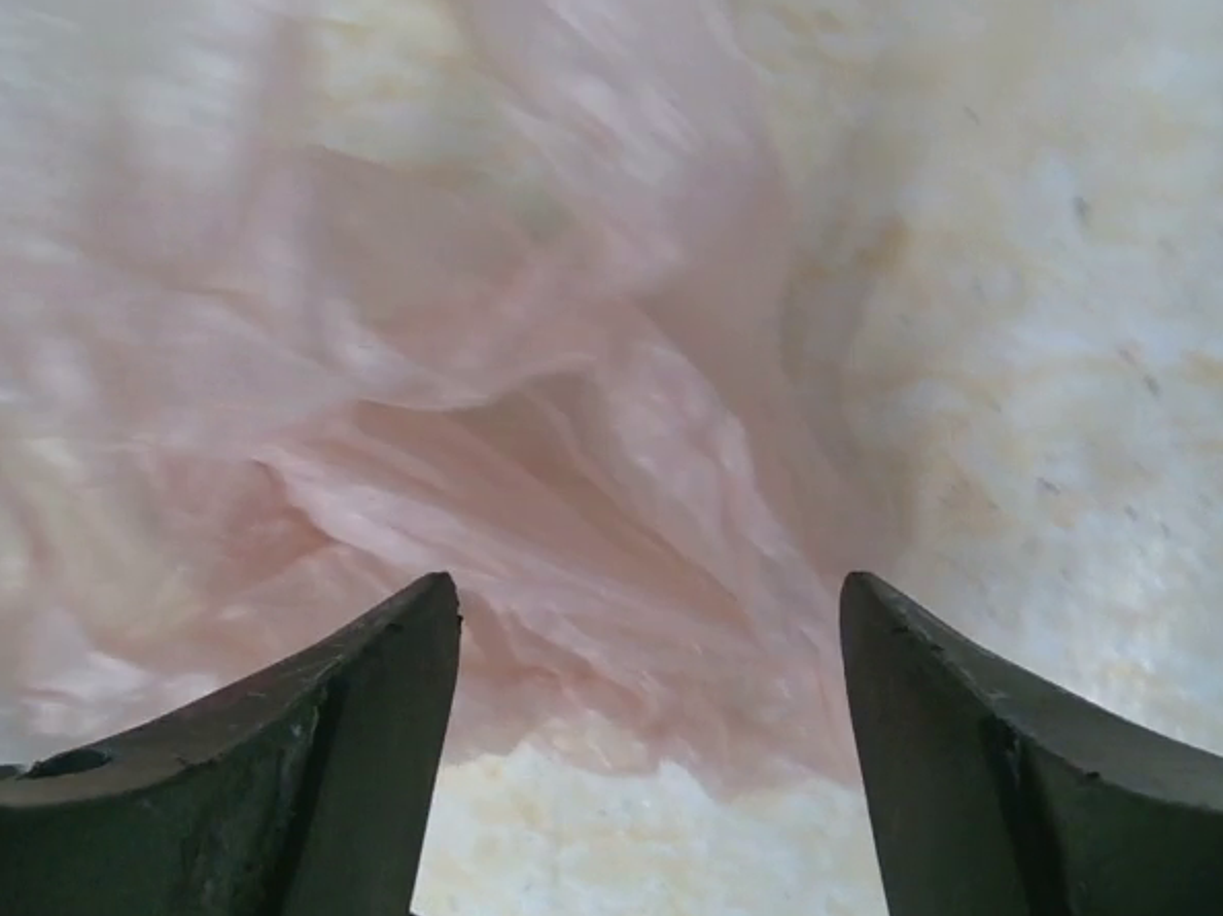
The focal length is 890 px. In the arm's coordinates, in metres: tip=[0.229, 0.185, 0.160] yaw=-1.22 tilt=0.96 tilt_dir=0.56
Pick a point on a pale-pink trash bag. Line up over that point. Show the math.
Pale-pink trash bag: at (213, 383)
Spot straight below the gripper: (786, 556)
Error right in the image ≈ -0.216 m
Error up in the image ≈ 0.063 m
Image right, in the arm's axes = (cos(yaw), sin(yaw)) = (cos(-1.22), sin(-1.22)) = (0.344, -0.939)
Image up, in the arm's axes = (-sin(yaw), cos(yaw)) = (0.939, 0.344)
Move = error right × image right + error up × image up = -0.216 × (0.344, -0.939) + 0.063 × (0.939, 0.344) = (-0.015, 0.224) m
New position = tip + move = (0.229, 0.185) + (-0.015, 0.224) = (0.214, 0.409) m
Distance to move = √((-0.015)² + 0.224²) = 0.225 m
Lined up before moving (within 0.02 m)? 0.225 ≥ 0.02, so no
